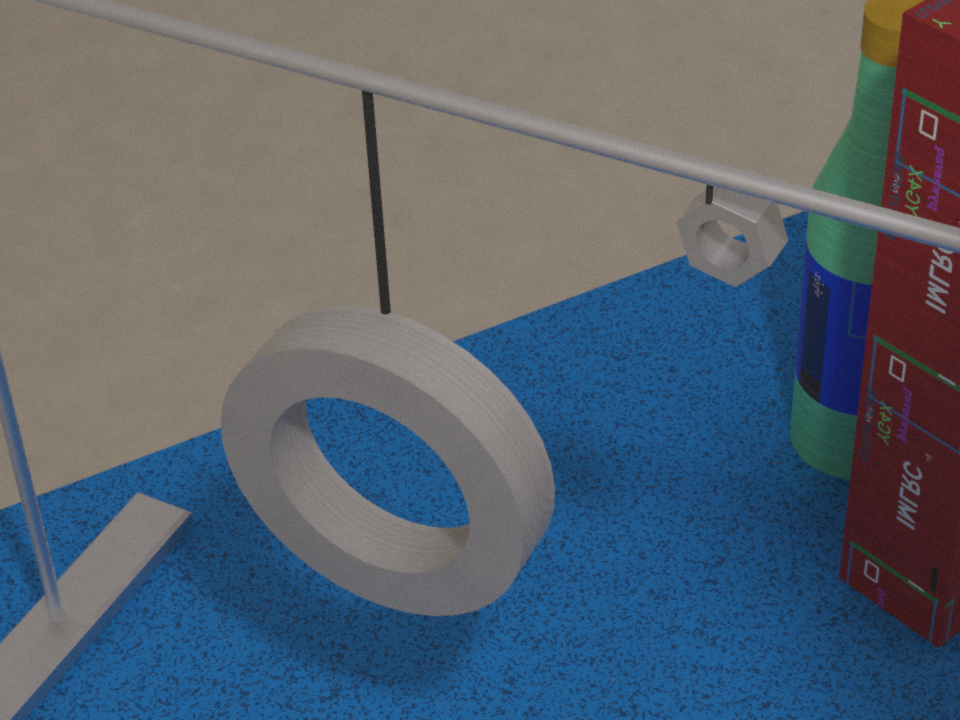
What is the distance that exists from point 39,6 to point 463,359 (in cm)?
243.6

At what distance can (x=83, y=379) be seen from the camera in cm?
235.1

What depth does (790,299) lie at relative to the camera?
3.470ft

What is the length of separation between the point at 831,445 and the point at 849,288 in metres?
0.092

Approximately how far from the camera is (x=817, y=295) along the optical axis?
905mm

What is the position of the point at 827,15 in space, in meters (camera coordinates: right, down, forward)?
(0.479, -0.475, 2.874)

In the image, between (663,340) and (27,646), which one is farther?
(663,340)

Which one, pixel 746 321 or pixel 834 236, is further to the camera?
pixel 746 321

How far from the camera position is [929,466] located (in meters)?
0.827

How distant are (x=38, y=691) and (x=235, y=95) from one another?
1974mm

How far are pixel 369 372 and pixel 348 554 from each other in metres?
0.091

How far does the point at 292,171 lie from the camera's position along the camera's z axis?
264.0cm

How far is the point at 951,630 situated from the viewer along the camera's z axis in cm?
87.9

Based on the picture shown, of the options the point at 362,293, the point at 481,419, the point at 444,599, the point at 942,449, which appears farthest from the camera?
the point at 362,293

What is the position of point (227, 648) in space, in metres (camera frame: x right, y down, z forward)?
(-0.108, 0.124, 0.894)

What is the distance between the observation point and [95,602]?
35.45 inches

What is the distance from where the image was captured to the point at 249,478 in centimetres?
72.2

